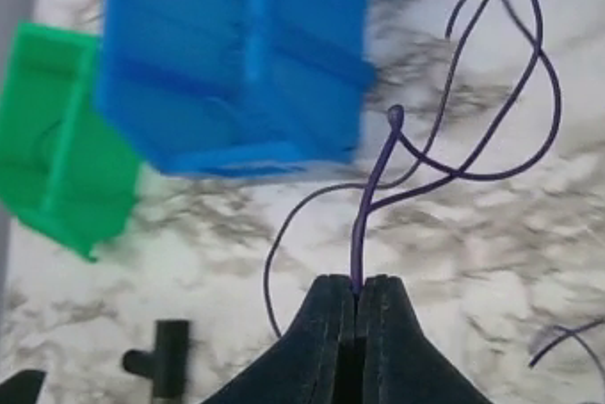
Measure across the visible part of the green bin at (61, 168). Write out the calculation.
Physical span ≈ 16.5 cm
Edges: (46, 233), (96, 39)
Span in the image = sqrt((96 - 46)^2 + (233 - 39)^2) = 200 px
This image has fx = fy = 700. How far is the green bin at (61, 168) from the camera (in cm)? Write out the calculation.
Depth = focal length * physical span / span in the image = 700 * 16.5 / 200 = 57.8 cm
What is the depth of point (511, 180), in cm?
41.2
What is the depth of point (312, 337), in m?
0.102
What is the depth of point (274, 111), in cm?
38.6
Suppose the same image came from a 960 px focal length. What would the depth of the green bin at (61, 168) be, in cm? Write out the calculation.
Depth = focal length * physical span / span in the image = 960 * 16.5 / 200 = 79.2 cm
